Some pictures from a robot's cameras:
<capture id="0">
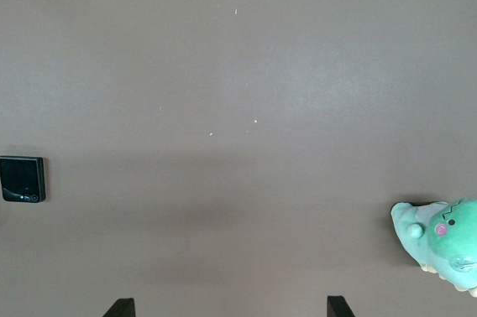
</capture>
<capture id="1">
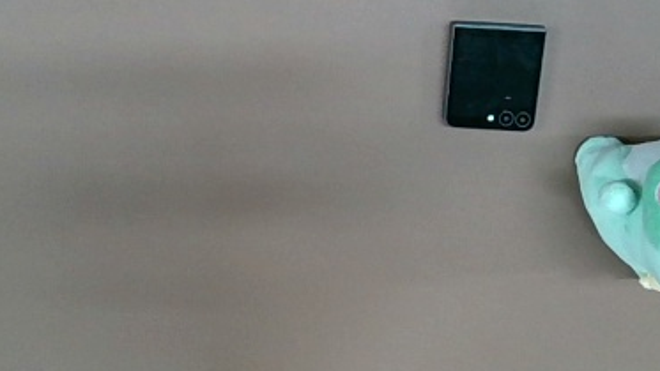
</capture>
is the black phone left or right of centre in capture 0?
Left

